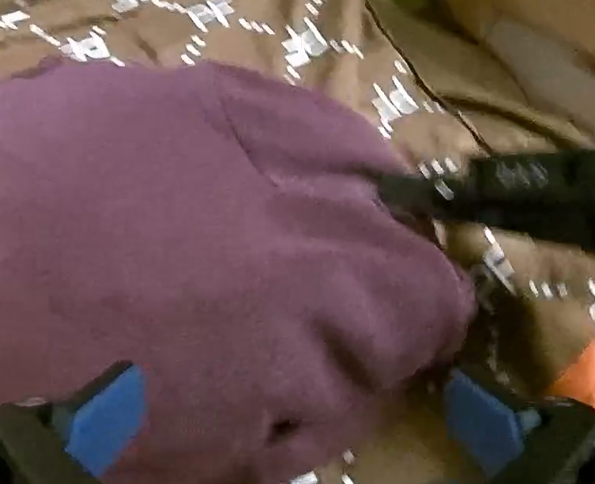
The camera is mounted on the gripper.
Comparing pixel column 360, row 134 and pixel column 32, row 10, the smaller distance from the camera belongs to pixel column 360, row 134.
The direct distance between pixel column 43, row 274 and pixel column 261, row 1 works out to 29 centimetres.
A straight line from pixel column 581, row 77 to pixel column 360, row 134 would be 31 centimetres long.
The nearer to the camera, of pixel column 15, row 454 and pixel column 43, row 274, is pixel column 15, row 454.
Straight-line distance, pixel column 15, row 454 to pixel column 32, row 10: 39 centimetres.
In camera coordinates, pixel column 367, row 437 has a depth of 25 centimetres.
Of pixel column 261, row 1 and pixel column 581, row 77, the one sitting further away is pixel column 581, row 77.
